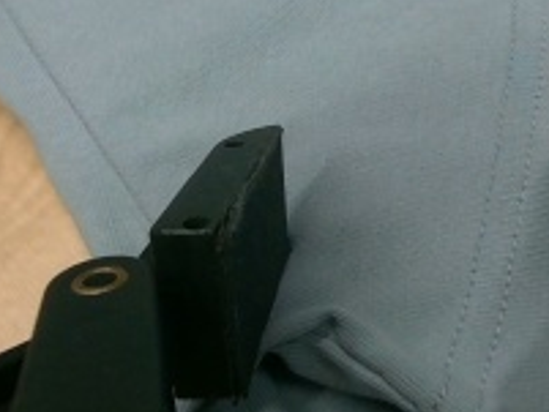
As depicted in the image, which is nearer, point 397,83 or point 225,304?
point 225,304

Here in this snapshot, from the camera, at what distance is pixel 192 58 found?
0.12 metres

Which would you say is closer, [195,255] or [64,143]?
[195,255]

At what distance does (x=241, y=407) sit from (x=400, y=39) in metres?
0.07

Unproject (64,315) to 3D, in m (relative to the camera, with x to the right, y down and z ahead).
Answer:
(-0.021, 0.011, 0.068)

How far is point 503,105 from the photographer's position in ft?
0.32

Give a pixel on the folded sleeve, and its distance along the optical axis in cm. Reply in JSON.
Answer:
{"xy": [452, 377], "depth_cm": 8.3}

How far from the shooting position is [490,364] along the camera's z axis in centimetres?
8.3

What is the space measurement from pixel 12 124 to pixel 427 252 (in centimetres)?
9.0

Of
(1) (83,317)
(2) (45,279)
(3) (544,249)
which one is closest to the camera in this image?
(1) (83,317)

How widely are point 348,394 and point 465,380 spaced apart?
0.02 metres

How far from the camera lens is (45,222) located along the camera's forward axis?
0.402ft

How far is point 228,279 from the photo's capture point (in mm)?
73

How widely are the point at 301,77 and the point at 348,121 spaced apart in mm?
13

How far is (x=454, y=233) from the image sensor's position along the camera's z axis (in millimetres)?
91

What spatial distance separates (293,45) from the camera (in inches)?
4.40

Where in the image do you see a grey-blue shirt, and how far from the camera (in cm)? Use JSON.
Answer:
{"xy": [329, 20], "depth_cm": 11.3}

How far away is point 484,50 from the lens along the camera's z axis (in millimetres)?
101

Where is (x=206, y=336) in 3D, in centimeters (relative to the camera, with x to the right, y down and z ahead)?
(-0.8, 1.6, 7.6)
